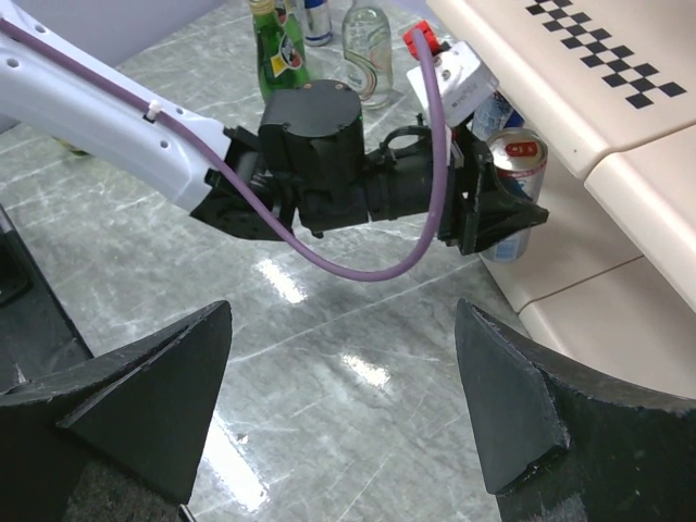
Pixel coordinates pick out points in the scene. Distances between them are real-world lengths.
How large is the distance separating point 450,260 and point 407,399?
0.16m

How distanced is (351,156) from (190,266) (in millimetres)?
316

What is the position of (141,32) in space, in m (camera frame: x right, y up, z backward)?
(-0.406, 0.430, -0.801)

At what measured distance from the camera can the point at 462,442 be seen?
39.2 centimetres

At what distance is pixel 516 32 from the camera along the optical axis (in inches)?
12.71

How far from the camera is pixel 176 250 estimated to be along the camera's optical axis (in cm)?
53.9

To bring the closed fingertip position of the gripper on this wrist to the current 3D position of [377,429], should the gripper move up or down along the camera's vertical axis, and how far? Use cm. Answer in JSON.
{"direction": "down", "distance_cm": 14.4}

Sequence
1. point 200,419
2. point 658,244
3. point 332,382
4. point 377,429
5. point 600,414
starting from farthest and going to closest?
point 332,382 > point 377,429 > point 658,244 > point 200,419 > point 600,414

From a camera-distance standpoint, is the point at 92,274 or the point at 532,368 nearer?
the point at 532,368

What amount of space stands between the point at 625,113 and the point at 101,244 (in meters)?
0.59

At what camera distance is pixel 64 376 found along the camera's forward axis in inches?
3.33

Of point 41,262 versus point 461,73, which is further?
point 41,262

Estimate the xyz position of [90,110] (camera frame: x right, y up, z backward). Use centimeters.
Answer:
(-17.5, 9.8, -27.9)

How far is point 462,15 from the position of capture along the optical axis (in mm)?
345

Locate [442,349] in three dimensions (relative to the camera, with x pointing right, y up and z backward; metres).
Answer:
(0.088, -0.093, -0.438)

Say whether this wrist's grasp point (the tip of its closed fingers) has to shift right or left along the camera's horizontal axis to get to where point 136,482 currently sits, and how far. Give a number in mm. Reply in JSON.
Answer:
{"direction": "left", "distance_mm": 40}

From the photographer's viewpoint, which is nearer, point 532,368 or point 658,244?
point 532,368

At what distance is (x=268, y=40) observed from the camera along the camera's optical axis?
50.6cm

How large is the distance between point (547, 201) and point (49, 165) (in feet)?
2.34

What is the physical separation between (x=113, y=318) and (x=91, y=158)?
29.1 cm

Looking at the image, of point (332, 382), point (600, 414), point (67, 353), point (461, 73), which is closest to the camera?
point (600, 414)

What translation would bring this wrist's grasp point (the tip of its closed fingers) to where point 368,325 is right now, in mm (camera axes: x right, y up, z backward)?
(18, -53, -311)

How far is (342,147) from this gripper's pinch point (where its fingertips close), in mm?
161

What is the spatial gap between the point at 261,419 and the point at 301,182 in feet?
0.81

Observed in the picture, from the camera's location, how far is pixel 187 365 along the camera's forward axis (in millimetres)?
112

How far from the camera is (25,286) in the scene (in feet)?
1.74

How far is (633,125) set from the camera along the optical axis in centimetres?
26.4
